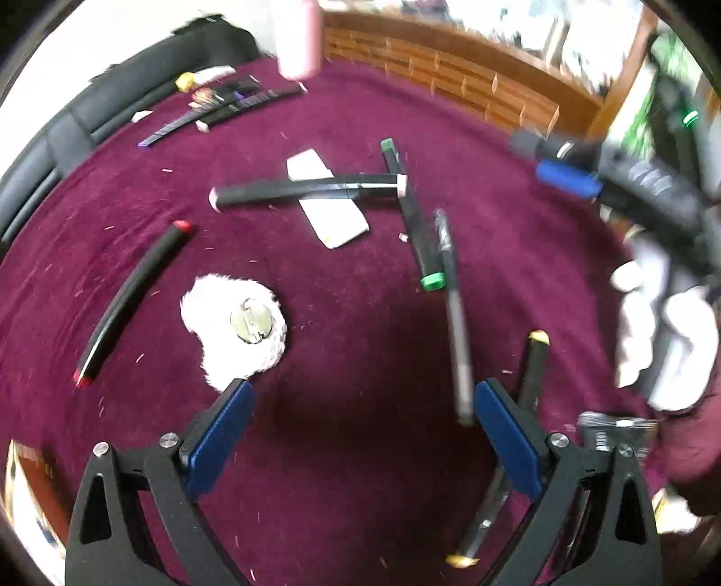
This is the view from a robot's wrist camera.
Of the maroon-covered desk at (360, 450) and the point at (554, 107), which lies nearer to the camera?
=> maroon-covered desk at (360, 450)
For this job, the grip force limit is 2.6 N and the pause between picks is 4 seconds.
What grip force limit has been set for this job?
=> The grip force limit is 2.6 N.
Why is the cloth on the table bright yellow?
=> The cloth isn't yellow; it's a dark maroon-purple.
Can you tell if the yellow-capped marker at (533, 369) is more than 6 centimeters away from the camera?
=> yes
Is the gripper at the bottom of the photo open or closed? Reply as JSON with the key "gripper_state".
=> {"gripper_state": "open"}
Estimate the distance from the camera to the white card at (333, 211). I need it in centimeters. Number only.
=> 18.2
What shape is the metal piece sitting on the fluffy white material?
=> Round and flat
Looking at this photo, what's the depth of the point at (177, 370) (centimeters)? Number only.
=> 14.3
